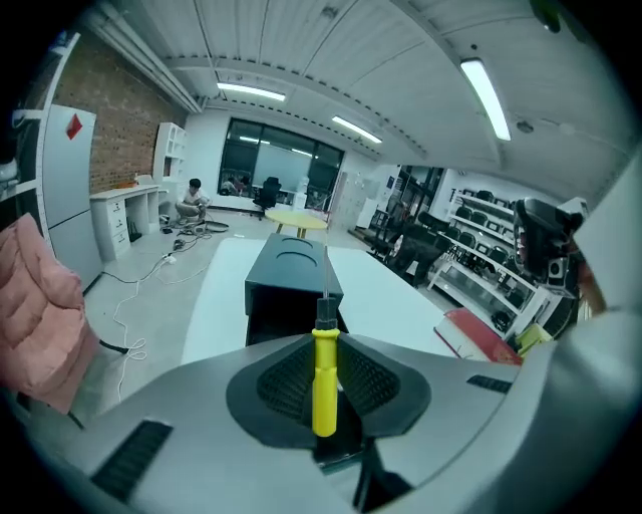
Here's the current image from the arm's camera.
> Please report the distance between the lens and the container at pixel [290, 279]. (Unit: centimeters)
Approx. 23 cm
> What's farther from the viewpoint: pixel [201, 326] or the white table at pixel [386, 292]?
The white table at pixel [386, 292]
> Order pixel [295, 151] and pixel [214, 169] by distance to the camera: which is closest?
Pixel [214, 169]
